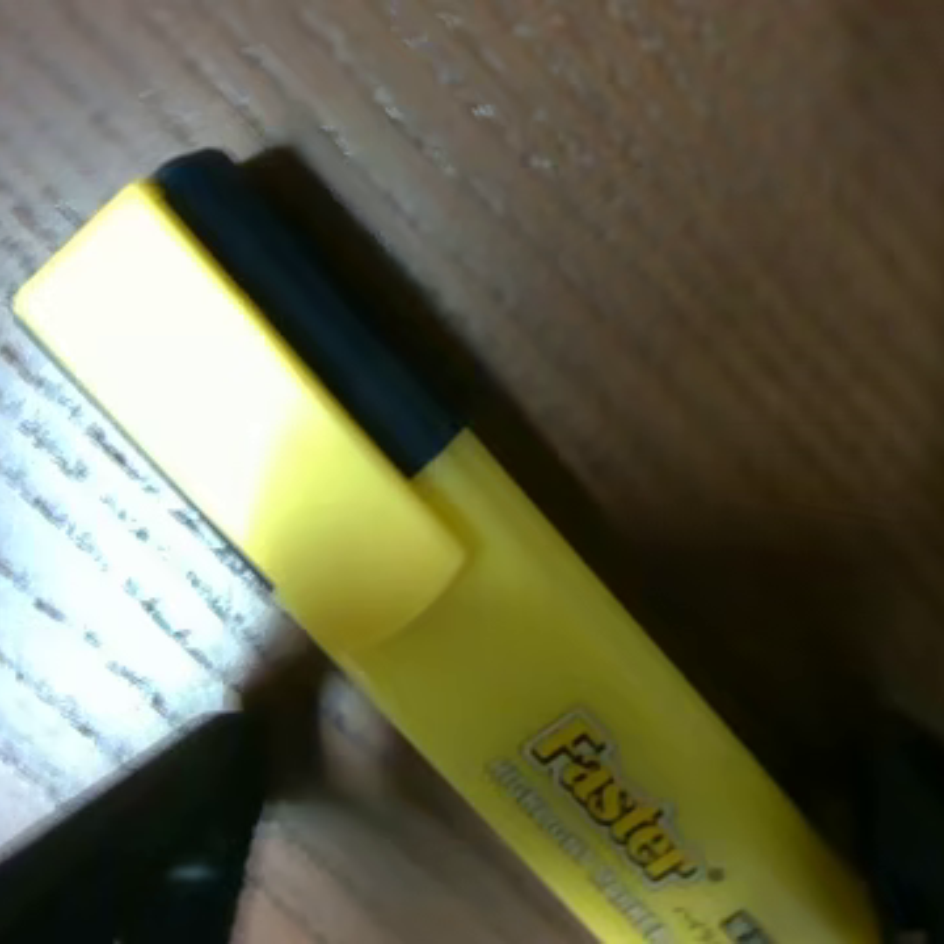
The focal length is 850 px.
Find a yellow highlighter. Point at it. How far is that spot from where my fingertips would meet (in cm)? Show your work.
Where the fingertips would meet: pixel (549, 780), depth ≈ 9.5 cm
Yellow highlighter: pixel (420, 567), depth ≈ 7.3 cm
Forward = object depth − fingertip depth = 7.3 − 9.5 = -2.2 cm
Right of the fingertips ≈ -1.1 cm
Down from the fingertips ≈ -2.6 cm
Total distance = √(forward² + right² + down²) = √((-2.2)² + (-1.1)² + (-2.6)²) = 3.6 cm
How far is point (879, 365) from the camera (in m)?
0.086
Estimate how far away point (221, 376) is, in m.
0.072
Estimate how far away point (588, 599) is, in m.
0.077
